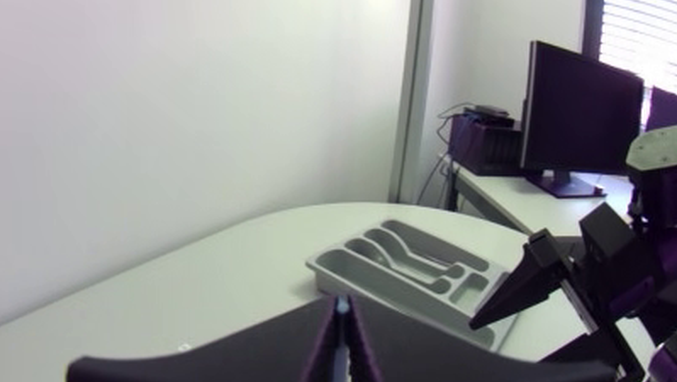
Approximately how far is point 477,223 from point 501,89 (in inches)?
55.06

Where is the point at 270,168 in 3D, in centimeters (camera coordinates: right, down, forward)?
(-17.6, -5.8, 98.9)

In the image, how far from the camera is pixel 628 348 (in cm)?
18.9

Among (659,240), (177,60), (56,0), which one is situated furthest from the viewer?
(177,60)

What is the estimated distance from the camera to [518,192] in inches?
51.14

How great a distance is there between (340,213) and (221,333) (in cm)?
52.9

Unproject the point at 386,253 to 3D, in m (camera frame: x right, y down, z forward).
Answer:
(0.095, 0.125, 0.755)

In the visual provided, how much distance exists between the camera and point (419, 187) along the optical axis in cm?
165.4

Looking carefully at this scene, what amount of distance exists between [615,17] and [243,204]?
2.264 metres

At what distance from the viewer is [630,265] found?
20.1 cm

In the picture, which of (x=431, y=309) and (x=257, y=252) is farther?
(x=257, y=252)

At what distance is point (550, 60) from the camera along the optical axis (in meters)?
1.128

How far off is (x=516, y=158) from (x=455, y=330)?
3.499ft

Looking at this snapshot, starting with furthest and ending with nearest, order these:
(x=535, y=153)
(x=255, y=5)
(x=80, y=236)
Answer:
(x=535, y=153) → (x=255, y=5) → (x=80, y=236)

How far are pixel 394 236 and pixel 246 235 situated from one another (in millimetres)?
337

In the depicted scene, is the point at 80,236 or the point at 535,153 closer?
the point at 80,236

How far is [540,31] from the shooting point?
1.869m

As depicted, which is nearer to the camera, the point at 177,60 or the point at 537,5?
the point at 177,60

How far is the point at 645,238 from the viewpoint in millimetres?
216

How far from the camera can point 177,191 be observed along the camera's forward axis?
0.770 m

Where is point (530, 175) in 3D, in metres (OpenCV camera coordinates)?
(0.807, -0.070, 1.481)

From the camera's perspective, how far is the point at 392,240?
0.807 meters

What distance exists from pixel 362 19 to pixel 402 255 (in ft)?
2.499
